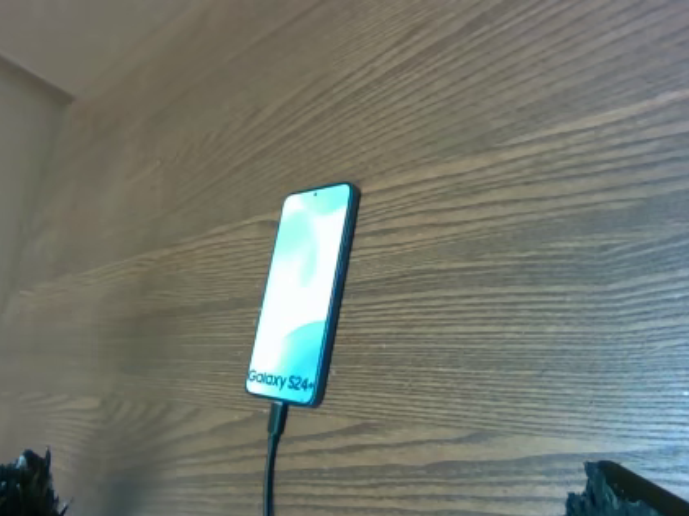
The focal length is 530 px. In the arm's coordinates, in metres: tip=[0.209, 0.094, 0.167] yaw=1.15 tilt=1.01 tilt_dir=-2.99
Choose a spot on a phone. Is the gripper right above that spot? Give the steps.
Phone: at (288, 373)
Spot straight below the gripper: (608, 493)
Offset right in the picture ≈ -0.191 m
Offset up in the picture ≈ 0.078 m
Picture right, in the arm's axes = (cos(yaw), sin(yaw)) = (cos(1.15), sin(1.15)) = (0.408, 0.913)
Picture up, in the arm's axes = (-sin(yaw), cos(yaw)) = (-0.913, 0.408)
Move = offset right · picture right + offset up · picture up = -0.191 · (0.408, 0.913) + 0.078 · (-0.913, 0.408) = (-0.149, -0.143) m
Goal = tip + move = (0.209, 0.094) + (-0.149, -0.143) = (0.060, -0.049) m
Length of the move = √((-0.149)² + (-0.143)²) = 0.207 m
Lined up (within 0.02 m)? 0.207 ≥ 0.02, so no
